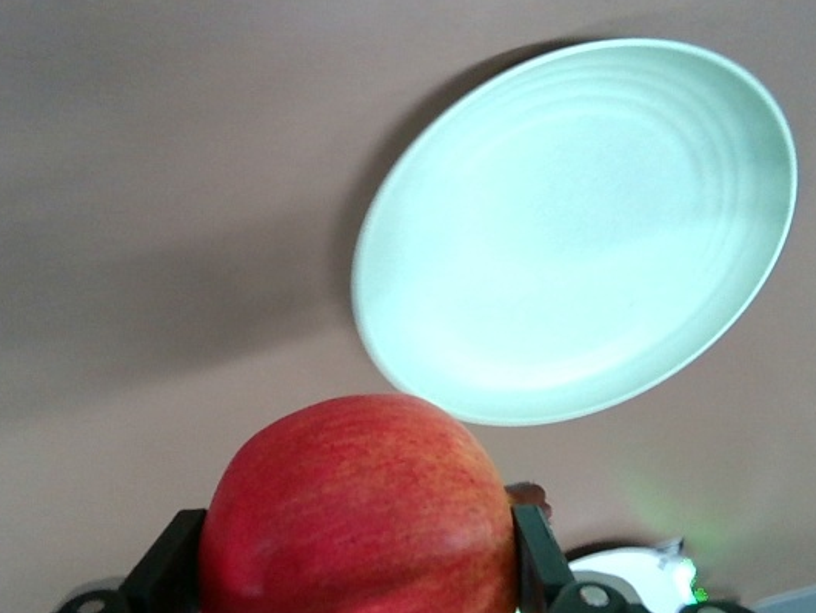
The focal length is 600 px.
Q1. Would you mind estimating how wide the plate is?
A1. ~8.8 inches.

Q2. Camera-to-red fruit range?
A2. ~4.7 inches.

